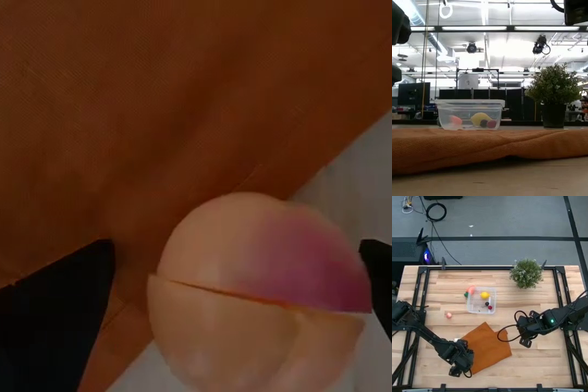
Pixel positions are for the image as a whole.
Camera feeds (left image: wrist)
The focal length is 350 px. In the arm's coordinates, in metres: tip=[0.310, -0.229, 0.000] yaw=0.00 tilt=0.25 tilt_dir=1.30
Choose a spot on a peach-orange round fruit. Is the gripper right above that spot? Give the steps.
Peach-orange round fruit: at (258, 292)
Going straight down, the gripper lands at: (238, 260)
Offset right in the picture ≈ -0.002 m
Offset up in the picture ≈ 0.003 m
Picture right, in the arm's axes = (cos(yaw), sin(yaw)) = (cos(0.00), sin(0.00)) = (1.000, 0.000)
Picture up, in the arm's axes = (-sin(yaw), cos(yaw)) = (0.000, 1.000)
Move = offset right * picture right + offset up * picture up = -0.002 * (1.000, 0.000) + 0.003 * (0.000, 1.000) = (-0.002, 0.003) m
Target = tip + move = (0.310, -0.229) + (-0.002, 0.003) = (0.308, -0.226) m
Distance to move = sqrt((-0.002)^2 + 0.003^2) = 0.004 m
Lined up (within 0.02 m)? 0.004 < 0.02, so yes
